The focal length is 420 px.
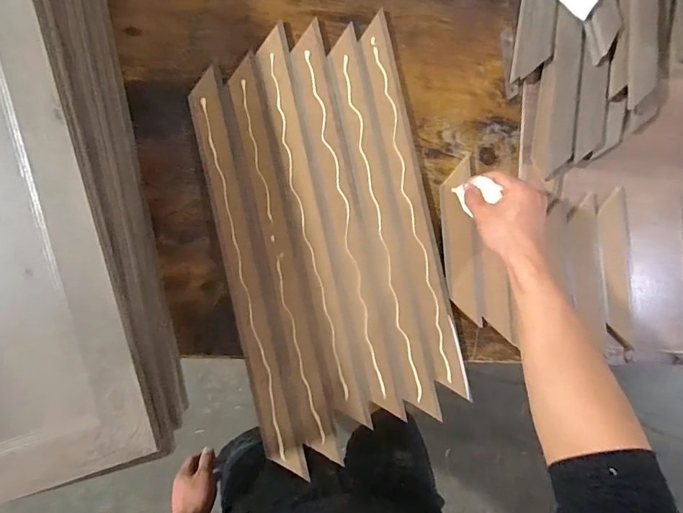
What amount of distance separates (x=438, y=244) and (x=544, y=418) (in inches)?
9.46

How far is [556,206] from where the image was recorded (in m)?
0.592

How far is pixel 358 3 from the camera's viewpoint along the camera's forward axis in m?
0.566

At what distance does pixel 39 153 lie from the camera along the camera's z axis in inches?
13.61

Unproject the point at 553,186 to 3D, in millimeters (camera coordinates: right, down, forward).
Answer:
(298, -98, 594)

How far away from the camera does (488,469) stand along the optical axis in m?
1.374

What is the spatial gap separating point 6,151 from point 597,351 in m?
0.557

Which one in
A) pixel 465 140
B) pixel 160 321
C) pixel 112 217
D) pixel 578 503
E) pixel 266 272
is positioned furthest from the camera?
pixel 465 140

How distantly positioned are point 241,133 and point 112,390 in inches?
12.96

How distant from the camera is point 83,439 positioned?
1.104 ft

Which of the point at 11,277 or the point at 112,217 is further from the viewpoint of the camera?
the point at 112,217

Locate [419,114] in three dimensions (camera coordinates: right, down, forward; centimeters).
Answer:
(10.5, -19.1, 56.9)

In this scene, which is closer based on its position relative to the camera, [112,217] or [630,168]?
[112,217]

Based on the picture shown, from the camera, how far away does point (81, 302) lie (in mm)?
344

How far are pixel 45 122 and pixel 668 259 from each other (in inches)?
31.12

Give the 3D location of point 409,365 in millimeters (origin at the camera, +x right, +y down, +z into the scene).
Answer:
(88, 141, 546)

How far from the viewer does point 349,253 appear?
21.43 inches

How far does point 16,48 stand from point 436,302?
19.79 inches

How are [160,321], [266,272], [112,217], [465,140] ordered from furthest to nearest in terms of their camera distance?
1. [465,140]
2. [266,272]
3. [160,321]
4. [112,217]

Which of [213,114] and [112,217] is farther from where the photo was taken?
[213,114]

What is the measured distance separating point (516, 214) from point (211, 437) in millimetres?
1254

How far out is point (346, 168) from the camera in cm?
54.9

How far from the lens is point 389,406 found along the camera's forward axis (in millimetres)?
532
